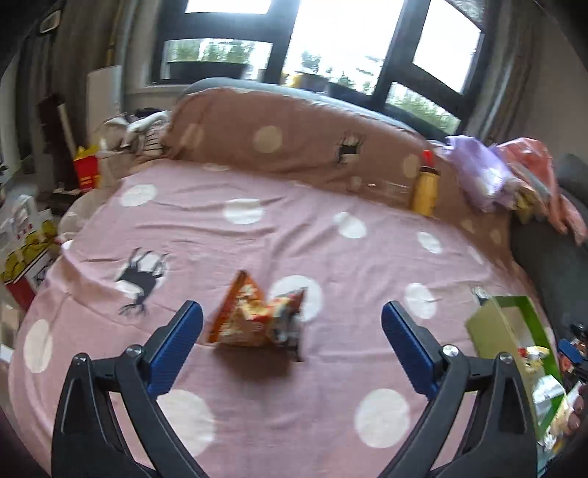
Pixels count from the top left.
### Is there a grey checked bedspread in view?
No.

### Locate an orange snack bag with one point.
254,316

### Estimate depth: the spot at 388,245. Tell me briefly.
The z-distance from the camera to the spot at 388,245 is 0.390 m.

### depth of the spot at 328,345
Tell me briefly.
Along the camera's viewing axis, the spot at 328,345 is 0.227 m out.

